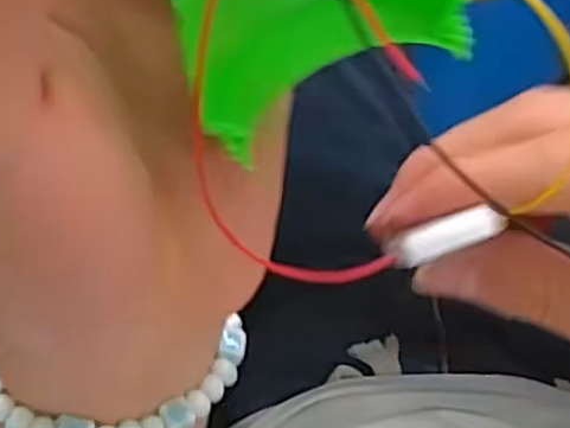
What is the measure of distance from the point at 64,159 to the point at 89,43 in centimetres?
3.0

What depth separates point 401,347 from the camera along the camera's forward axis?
427 millimetres

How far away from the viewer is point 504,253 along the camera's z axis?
18.7 cm

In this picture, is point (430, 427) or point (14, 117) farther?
point (430, 427)

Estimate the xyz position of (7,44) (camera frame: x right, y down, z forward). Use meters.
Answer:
(-0.039, -0.024, 0.114)

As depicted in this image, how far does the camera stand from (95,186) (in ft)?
0.428

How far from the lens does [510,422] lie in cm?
35.6

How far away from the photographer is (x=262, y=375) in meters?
0.432

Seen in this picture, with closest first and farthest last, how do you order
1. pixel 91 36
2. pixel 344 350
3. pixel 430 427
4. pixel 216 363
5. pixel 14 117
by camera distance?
1. pixel 14 117
2. pixel 91 36
3. pixel 216 363
4. pixel 430 427
5. pixel 344 350

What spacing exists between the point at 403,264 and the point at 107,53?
7.5cm

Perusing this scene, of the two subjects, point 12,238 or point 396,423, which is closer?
point 12,238

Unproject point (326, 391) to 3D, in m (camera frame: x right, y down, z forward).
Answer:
(0.021, 0.088, 0.396)

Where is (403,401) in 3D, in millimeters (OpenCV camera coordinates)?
(56, 88, 373)

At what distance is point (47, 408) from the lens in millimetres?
188

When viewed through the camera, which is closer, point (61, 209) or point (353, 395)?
point (61, 209)

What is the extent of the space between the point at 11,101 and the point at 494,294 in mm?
121

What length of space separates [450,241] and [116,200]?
0.074 metres

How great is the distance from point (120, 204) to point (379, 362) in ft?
1.003

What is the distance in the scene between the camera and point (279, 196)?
17.9 cm

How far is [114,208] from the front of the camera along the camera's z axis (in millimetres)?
134

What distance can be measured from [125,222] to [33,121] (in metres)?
0.024

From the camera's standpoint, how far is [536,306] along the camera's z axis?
0.616 feet

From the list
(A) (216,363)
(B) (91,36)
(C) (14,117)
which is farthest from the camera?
(A) (216,363)
